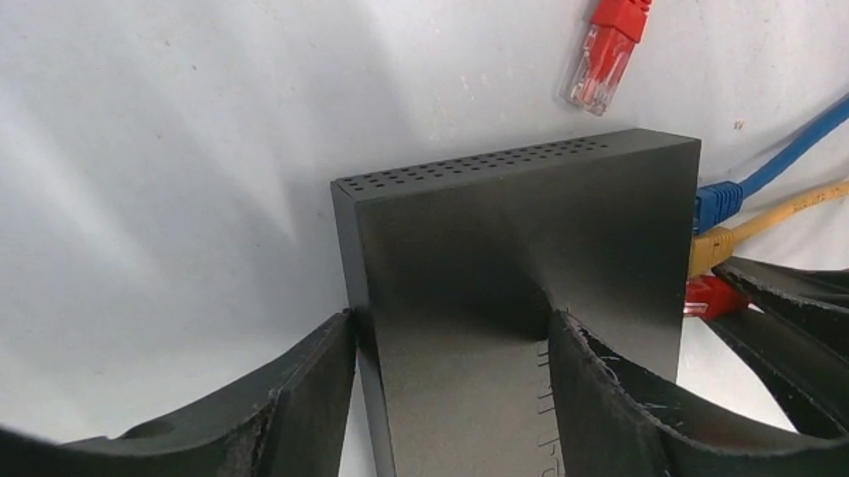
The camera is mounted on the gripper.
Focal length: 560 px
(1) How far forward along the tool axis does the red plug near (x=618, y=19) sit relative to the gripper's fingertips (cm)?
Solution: 6.2 cm
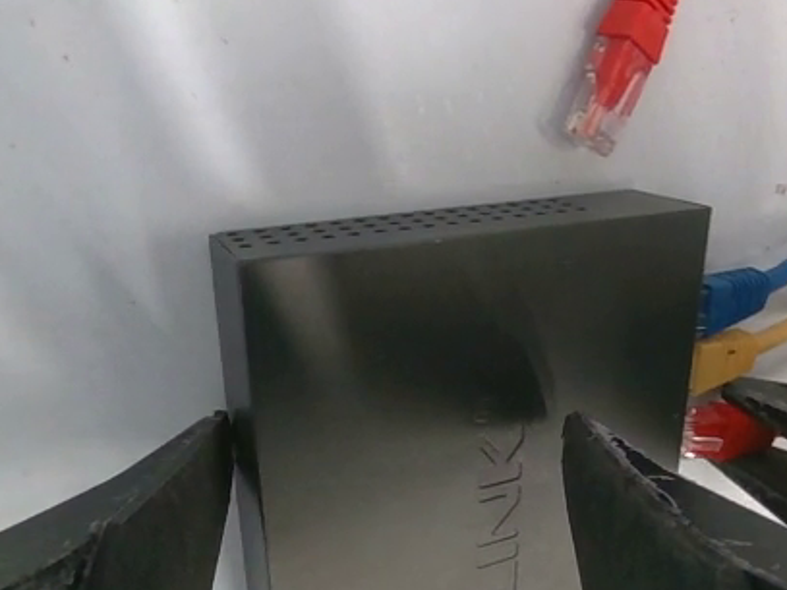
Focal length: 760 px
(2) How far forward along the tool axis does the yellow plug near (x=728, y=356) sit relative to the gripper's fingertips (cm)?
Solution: 3.7 cm
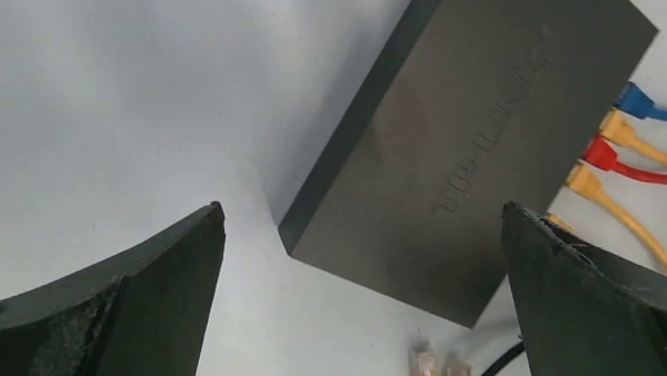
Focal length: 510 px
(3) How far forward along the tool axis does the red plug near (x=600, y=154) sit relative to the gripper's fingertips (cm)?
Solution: 7.2 cm
